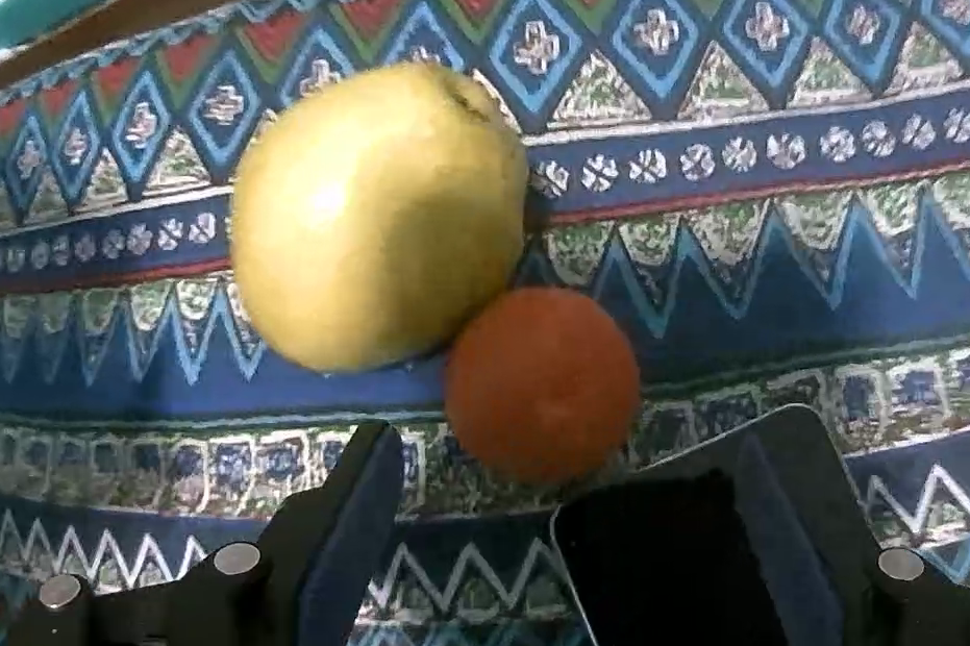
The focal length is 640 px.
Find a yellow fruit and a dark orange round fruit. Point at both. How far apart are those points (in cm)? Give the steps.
Yellow fruit: pixel (380, 199), depth: about 12.7 cm
Dark orange round fruit: pixel (542, 373), depth: about 13.3 cm
Offset in the image plane: about 4.9 cm
Depth offset = 13.3 - 12.7 = 0.6 cm
Total distance = sqrt(offset in the image plane^2 + depth offset^2) = sqrt(4.9^2 + 0.6^2) = 4.9 cm
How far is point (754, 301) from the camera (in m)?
0.172
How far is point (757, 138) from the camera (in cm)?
18.6
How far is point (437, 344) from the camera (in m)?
0.151
